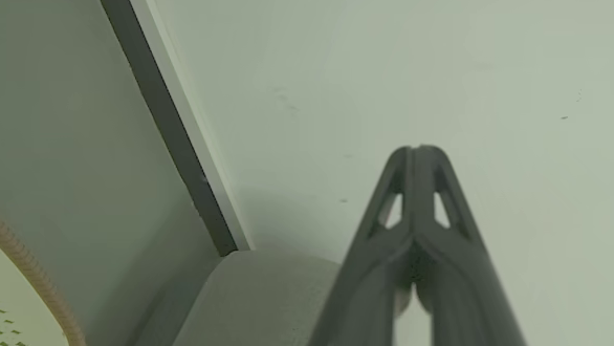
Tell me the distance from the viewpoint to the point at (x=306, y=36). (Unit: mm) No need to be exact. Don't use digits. Six hundred forty-four millimetres
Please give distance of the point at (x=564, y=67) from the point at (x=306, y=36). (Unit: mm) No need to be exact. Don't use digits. Three hundred eighteen millimetres
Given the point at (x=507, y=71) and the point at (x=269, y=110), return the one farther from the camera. The point at (x=269, y=110)
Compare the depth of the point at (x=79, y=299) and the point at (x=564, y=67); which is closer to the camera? The point at (x=564, y=67)
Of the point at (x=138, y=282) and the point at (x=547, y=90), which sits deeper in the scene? The point at (x=138, y=282)
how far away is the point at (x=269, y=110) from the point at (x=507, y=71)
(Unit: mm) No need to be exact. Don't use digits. Three hundred twenty-seven millimetres
